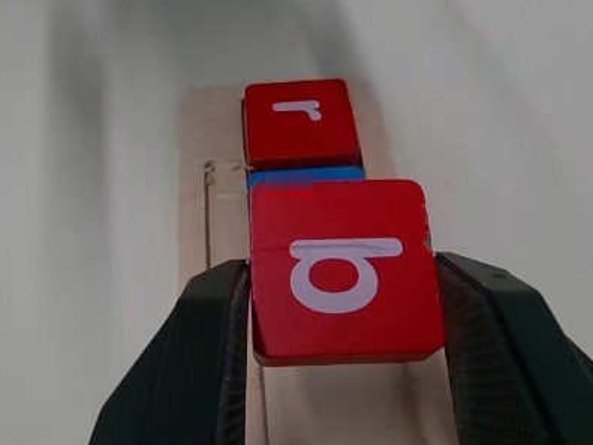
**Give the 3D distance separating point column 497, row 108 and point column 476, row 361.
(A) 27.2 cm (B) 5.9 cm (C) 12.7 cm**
C

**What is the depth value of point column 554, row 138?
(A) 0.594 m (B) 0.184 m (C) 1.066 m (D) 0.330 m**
B

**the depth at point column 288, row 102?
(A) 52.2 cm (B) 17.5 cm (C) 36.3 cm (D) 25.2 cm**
B

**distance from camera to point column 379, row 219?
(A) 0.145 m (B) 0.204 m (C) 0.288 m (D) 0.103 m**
D

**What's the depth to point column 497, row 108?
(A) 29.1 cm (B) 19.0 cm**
B

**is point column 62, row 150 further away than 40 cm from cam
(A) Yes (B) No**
B

